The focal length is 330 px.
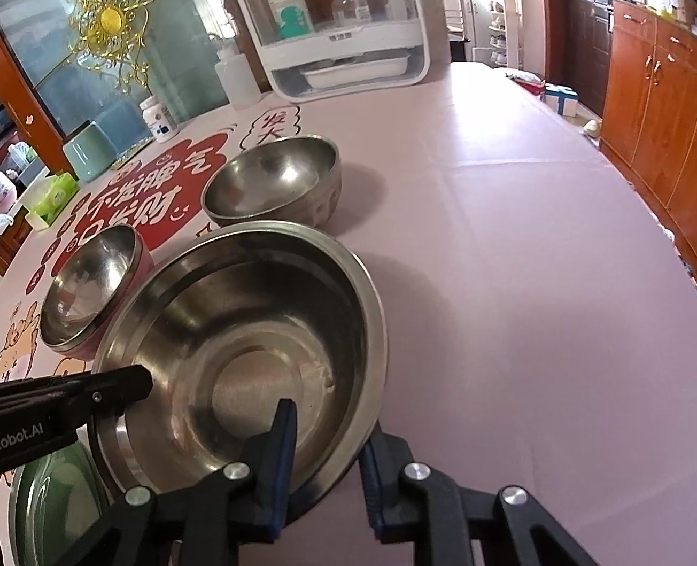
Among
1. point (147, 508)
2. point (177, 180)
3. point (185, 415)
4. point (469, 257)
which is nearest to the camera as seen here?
point (147, 508)

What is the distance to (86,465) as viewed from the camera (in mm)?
127

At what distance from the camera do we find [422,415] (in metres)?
0.16

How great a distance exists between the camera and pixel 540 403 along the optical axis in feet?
0.49

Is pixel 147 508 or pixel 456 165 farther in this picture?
pixel 456 165

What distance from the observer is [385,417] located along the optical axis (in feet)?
0.54

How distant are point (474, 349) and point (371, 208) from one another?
0.477ft

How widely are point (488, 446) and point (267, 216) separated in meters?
0.18

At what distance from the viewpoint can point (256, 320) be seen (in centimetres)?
17.6

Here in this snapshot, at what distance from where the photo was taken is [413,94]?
0.42 metres

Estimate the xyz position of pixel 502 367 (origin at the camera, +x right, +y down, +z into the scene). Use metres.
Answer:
(0.089, 0.046, 0.168)

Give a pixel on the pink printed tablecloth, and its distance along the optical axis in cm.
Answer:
(536, 276), 20.0 cm

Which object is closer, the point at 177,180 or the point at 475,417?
the point at 475,417

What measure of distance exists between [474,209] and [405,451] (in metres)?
0.21

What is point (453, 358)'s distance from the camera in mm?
177

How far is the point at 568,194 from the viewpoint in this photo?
9.67 inches

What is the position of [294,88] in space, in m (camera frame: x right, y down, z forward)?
(-0.079, -0.314, 0.452)

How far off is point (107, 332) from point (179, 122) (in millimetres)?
679
